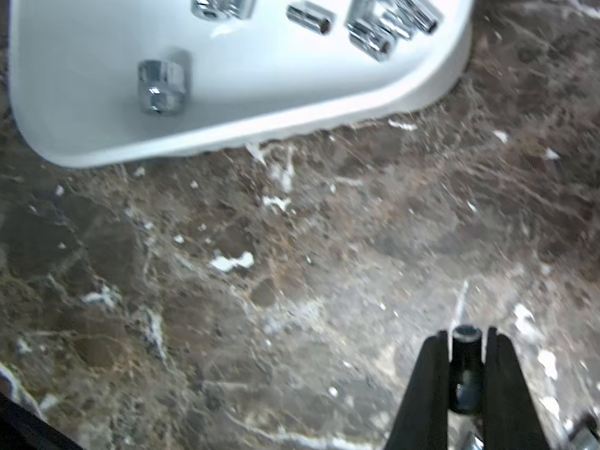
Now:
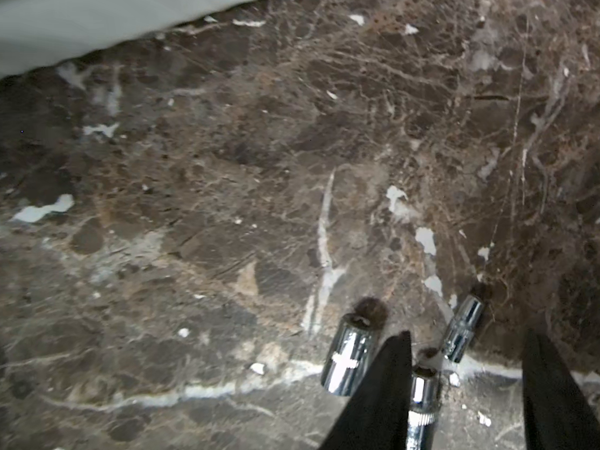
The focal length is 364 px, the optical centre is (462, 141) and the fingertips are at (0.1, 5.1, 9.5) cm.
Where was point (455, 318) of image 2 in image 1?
[570, 444]
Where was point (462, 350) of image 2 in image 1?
out of view
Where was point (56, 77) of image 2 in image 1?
[243, 150]
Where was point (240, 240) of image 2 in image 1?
[384, 323]
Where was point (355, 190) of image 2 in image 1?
[486, 301]
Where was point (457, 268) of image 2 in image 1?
[575, 396]
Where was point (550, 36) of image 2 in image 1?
out of view
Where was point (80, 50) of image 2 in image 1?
[265, 138]
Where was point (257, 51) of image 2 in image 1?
[408, 154]
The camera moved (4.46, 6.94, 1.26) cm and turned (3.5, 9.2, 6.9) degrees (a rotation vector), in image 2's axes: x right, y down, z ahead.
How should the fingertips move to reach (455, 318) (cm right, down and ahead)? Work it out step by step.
Same point in image 1: (570, 444)
Lens distortion: small
Corrected for the turn = (570, 444) rotated by (-3.5, -9.2, -6.9) degrees = (550, 457)
Parallax in y = 457 - 318 = 139 px
Pixels from centre = 457 - 141 = 316 px
Depth = (focal length * move down - pixels from centre * move ahead) / parallax = (364 * 6.94 - 316 * 1.26) / 139 = (2526.16 - 398.16) / 139 = 2128 / 139 = 15.3 cm
Right of the camera: about -0.3 cm
Down from the camera: about 6.9 cm
From the fingertips = (right, down, depth) - fingertips = (-0.3, 6.9, 15.3) - (0.1, 5.1, 9.5) = (-0.4, 1.8, 5.8) cm
Between the fingers? no
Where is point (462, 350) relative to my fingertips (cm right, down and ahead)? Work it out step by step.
Same point in image 1: out of view, so can't triangulate
Depth: about 15.9 cm
Right of the camera: about 0.0 cm
Down from the camera: about 8.5 cm
From the fingertips = (right, down, depth) - fingertips = (0.0, 8.5, 15.9) - (0.1, 5.1, 9.5) = (-0.1, 3.4, 6.4) cm
Between the fingers? no
